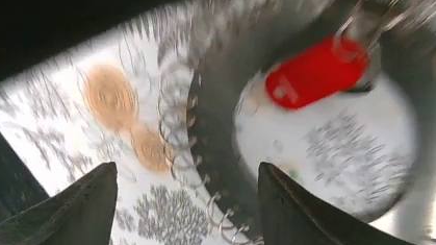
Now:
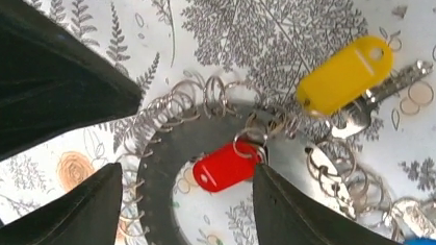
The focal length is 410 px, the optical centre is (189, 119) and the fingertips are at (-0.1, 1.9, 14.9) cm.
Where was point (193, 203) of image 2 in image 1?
[261, 126]
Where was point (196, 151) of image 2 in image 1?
[270, 59]
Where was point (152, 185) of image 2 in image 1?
[208, 104]
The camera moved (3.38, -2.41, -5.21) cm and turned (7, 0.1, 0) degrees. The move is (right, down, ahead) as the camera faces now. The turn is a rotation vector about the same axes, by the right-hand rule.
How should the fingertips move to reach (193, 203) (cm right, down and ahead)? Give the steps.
Same point in image 1: (261, 126)
Lens distortion: small
With the camera's turn undone = (261, 126) rotated by (-7, -0.1, 0) degrees = (261, 176)
Parallax in x = 261 − 193 = 68 px
Pixels from centre = 261 − 189 = 72 px
Depth = (focal length × move right − pixels from centre × move ahead) / parallax = (410 × 3.38 − 72 × (-5.21)) / 68 = (1385.8 − (-375.12)) / 68 = 1760.92 / 68 = 25.9 cm
Right of the camera = (x − centre x) × depth / focal length = (193 − 189) × 25.9 / 410 = 0.3 cm
Down from the camera = (y − centre y) × depth / focal length = (203 − 119) × 25.9 / 410 = 5.3 cm
From the fingertips = (right, down, depth) − fingertips = (0.3, 5.3, 25.9) − (-0.1, 1.9, 14.9) = (0.4, 3.4, 11.0) cm
Is that point where the fingertips would close? no
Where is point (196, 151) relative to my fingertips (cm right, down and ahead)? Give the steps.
Same point in image 1: (270, 59)
Lens distortion: small
With the camera's turn undone = (270, 59) rotated by (-7, -0.1, 0) degrees = (268, 110)
Parallax in x = 268 − 196 = 72 px
Pixels from centre = 268 − 189 = 79 px
Depth = (focal length × move right − pixels from centre × move ahead) / parallax = (410 × 3.38 − 79 × (-5.21)) / 72 = (1385.8 − (-411.59)) / 72 = 1797.39 / 72 = 25.0 cm
Right of the camera = (x − centre x) × depth / focal length = (196 − 189) × 25.0 / 410 = 0.4 cm
Down from the camera = (y − centre y) × depth / focal length = (151 − 119) × 25.0 / 410 = 2.0 cm
From the fingertips = (right, down, depth) − fingertips = (0.4, 2.0, 25.0) − (-0.1, 1.9, 14.9) = (0.5, 0.1, 10.1) cm
Is that point where the fingertips would close? no
